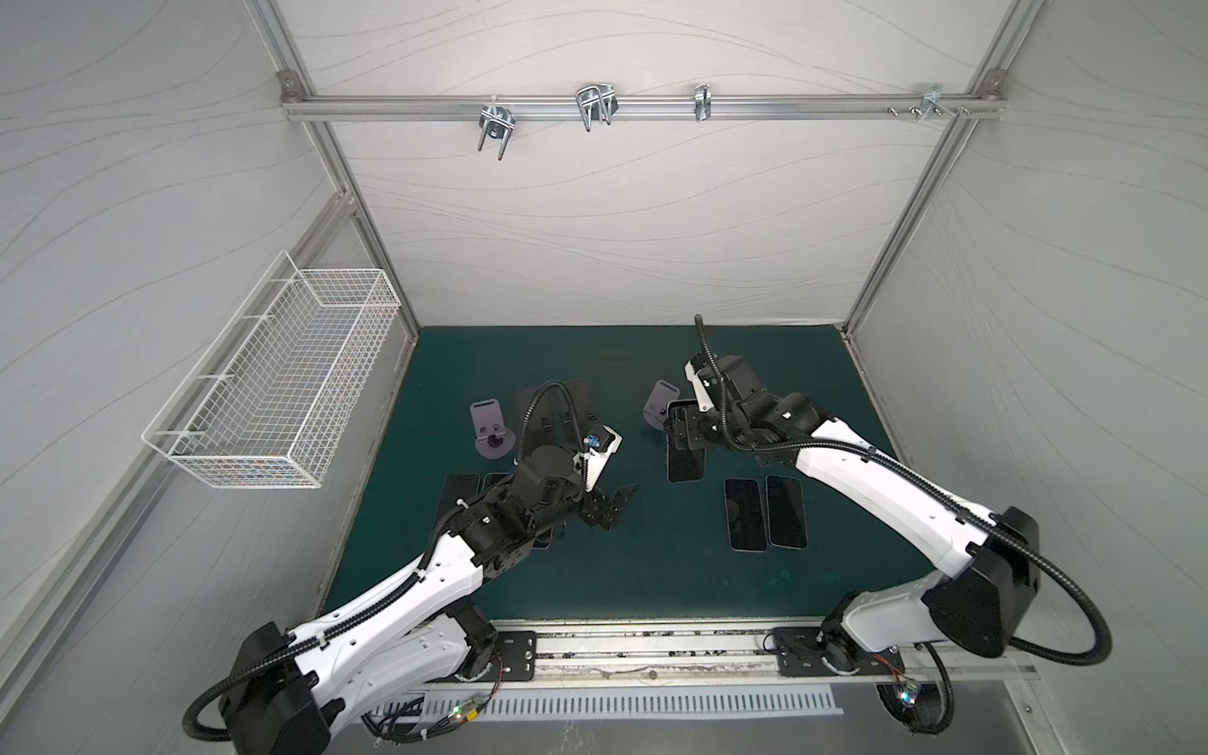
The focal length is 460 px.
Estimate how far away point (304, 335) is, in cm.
78.0
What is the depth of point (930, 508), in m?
0.46
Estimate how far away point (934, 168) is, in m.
0.92
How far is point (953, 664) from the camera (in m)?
0.76
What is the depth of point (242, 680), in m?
0.39
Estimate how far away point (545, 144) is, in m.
0.88
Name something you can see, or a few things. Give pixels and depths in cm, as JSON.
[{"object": "purple round stand", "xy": [492, 436], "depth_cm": 97.5}, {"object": "black folding phone stand", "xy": [531, 404], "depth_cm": 96.0}, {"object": "aluminium cross rail", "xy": [965, 106], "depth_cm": 80.7}, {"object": "white wire basket", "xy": [275, 399], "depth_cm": 69.8}]
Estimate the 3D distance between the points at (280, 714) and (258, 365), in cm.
49.4
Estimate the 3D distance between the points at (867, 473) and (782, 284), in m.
0.79
